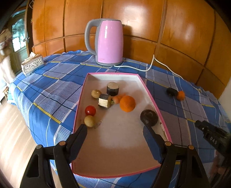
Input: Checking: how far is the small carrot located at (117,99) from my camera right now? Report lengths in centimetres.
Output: around 22.4 cm
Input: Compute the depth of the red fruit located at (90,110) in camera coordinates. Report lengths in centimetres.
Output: around 18.9 cm
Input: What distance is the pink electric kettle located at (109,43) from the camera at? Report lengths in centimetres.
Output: around 35.8 cm
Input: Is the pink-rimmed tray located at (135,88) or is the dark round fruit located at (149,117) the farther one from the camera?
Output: the pink-rimmed tray
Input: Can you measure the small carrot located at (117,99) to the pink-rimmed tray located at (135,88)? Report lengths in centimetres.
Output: around 10.3 cm
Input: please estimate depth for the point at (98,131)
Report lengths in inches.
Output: around 6.8 in
